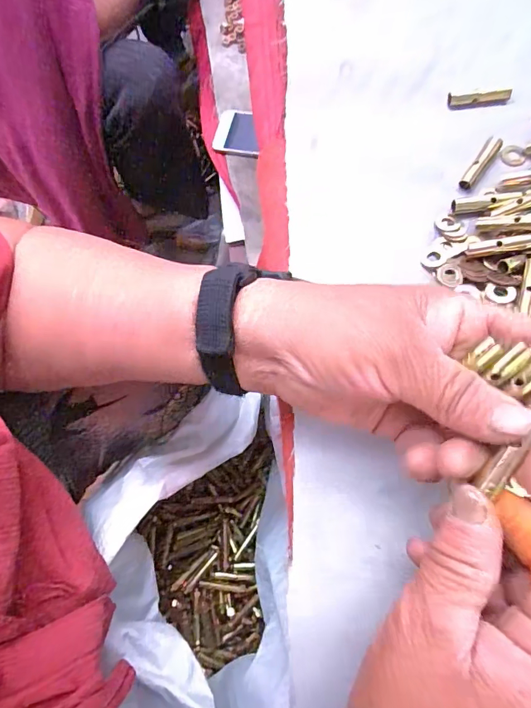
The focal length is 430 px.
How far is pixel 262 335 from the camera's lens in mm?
197

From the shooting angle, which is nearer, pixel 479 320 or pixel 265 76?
pixel 479 320

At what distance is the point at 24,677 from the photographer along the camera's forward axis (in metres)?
0.216

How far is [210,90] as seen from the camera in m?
0.623

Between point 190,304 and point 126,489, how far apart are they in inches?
7.97

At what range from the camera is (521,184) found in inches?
11.29

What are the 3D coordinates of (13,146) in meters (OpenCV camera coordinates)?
(-0.455, -0.374, 0.778)

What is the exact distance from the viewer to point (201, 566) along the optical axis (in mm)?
504

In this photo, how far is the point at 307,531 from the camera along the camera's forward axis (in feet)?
0.801

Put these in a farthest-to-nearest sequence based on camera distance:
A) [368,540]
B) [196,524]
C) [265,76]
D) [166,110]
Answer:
[166,110], [196,524], [265,76], [368,540]

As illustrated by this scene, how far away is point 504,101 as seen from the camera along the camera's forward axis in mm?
319

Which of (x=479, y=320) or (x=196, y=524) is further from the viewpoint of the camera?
(x=196, y=524)

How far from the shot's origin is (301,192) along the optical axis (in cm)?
30.9

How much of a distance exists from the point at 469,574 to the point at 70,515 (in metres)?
0.239

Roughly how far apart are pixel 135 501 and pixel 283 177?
10.81 inches

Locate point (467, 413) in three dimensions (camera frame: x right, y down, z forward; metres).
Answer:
(0.079, 0.023, 0.168)

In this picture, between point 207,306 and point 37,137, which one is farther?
point 37,137

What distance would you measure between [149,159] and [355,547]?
2.442 ft

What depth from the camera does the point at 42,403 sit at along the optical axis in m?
0.311

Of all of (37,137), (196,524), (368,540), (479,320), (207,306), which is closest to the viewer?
(479,320)

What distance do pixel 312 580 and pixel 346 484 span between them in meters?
0.054

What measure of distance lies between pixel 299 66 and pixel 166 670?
1.500 ft

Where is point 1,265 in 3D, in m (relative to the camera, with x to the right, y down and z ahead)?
(-0.156, -0.052, 0.256)
